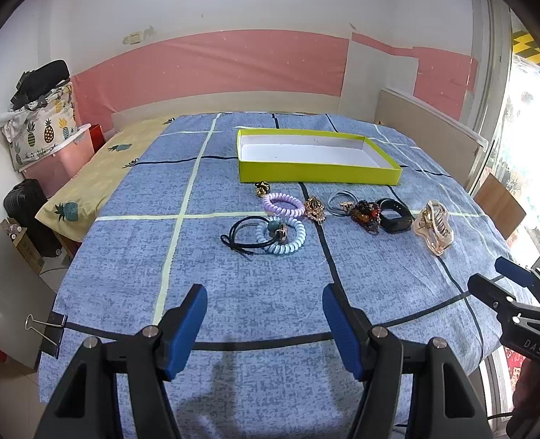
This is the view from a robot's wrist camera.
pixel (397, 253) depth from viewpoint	23 centimeters
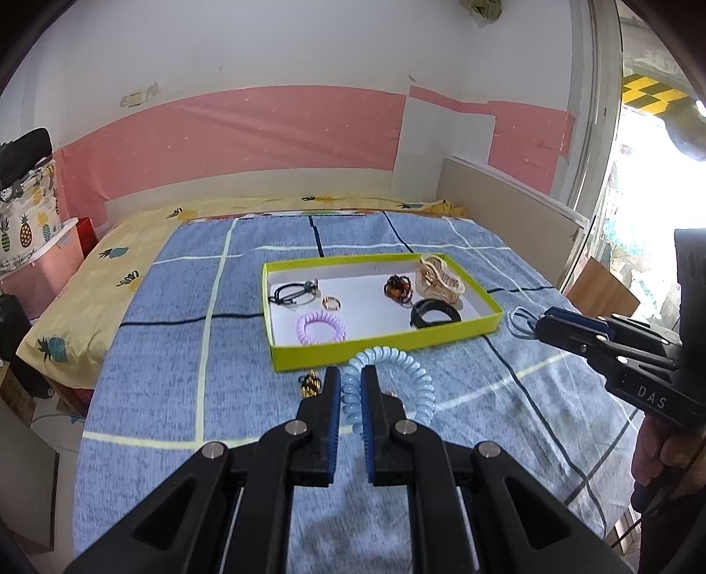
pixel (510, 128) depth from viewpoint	90 centimeters
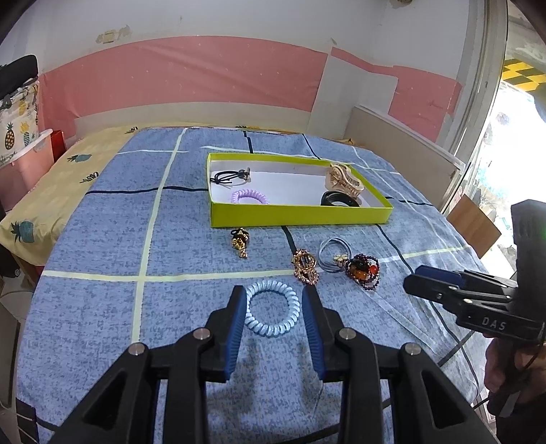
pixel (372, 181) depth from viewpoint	48 centimeters
